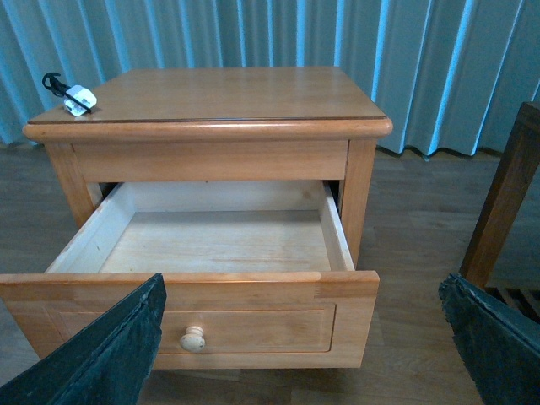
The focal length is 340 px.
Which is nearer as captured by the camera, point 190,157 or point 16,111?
point 190,157

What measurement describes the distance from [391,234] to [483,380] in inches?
39.02

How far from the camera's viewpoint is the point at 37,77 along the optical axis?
1422 mm

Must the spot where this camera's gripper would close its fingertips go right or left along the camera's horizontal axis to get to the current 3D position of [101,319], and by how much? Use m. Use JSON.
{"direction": "left", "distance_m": 0.047}

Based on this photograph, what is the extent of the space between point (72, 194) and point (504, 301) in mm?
852

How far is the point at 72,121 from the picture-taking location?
1.405ft

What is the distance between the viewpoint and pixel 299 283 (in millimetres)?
315

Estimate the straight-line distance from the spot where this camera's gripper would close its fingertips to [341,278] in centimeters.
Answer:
22.6

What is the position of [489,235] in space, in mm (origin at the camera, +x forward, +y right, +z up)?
(682, 448, -60)

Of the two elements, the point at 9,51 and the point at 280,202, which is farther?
the point at 9,51

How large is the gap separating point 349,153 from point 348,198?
7.2cm

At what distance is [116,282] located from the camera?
0.316 meters

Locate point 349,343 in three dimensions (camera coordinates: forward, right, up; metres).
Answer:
(0.363, 0.085, -0.149)

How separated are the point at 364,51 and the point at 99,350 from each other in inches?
57.46

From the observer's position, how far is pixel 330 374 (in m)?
0.647

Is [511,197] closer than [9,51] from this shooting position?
Yes

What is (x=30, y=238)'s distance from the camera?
1034mm

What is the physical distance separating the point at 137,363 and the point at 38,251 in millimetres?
1116

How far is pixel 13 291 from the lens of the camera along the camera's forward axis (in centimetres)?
32.4

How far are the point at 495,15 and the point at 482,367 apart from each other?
1518mm

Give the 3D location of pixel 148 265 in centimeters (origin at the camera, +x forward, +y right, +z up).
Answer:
(48.9, -17.9, -8.6)

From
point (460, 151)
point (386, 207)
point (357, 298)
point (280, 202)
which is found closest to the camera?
point (357, 298)

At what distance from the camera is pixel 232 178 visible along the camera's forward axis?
18.68 inches

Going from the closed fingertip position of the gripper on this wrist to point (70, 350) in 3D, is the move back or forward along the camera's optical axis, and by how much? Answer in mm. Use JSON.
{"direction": "back", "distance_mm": 33}

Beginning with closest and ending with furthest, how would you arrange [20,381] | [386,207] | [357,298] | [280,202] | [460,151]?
1. [20,381]
2. [357,298]
3. [280,202]
4. [386,207]
5. [460,151]

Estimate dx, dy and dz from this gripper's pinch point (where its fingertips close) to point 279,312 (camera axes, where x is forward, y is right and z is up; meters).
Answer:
(0.236, 0.001, -0.084)

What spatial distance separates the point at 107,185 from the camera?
21.08 inches
